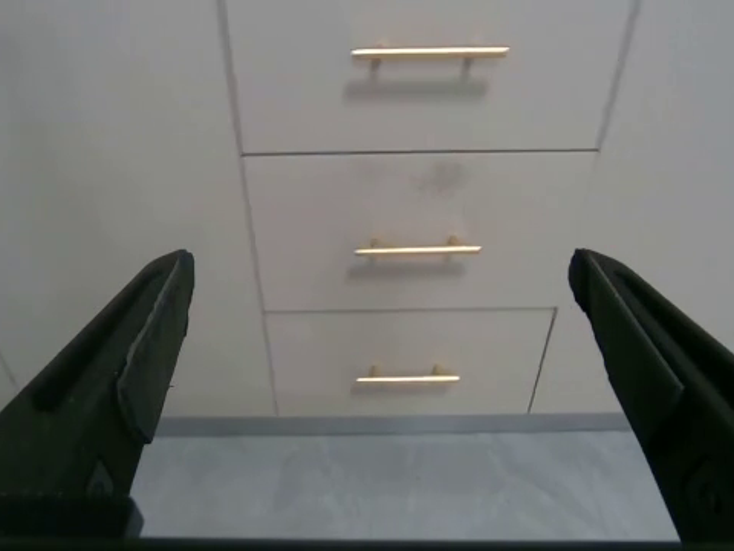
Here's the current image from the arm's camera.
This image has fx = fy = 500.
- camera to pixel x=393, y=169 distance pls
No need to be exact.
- 55 cm
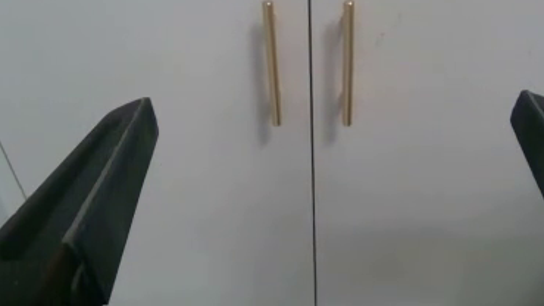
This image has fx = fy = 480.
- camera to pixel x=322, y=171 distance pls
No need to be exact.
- 58 cm
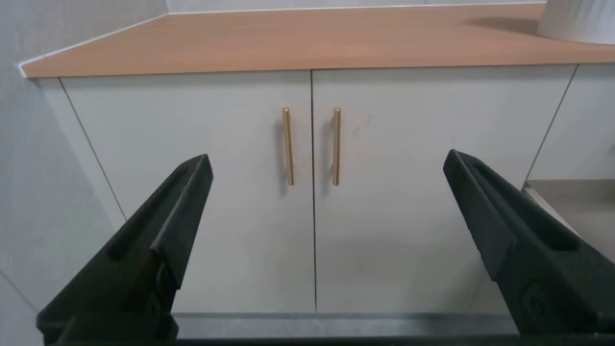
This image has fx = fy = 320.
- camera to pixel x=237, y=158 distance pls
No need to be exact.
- 53 cm
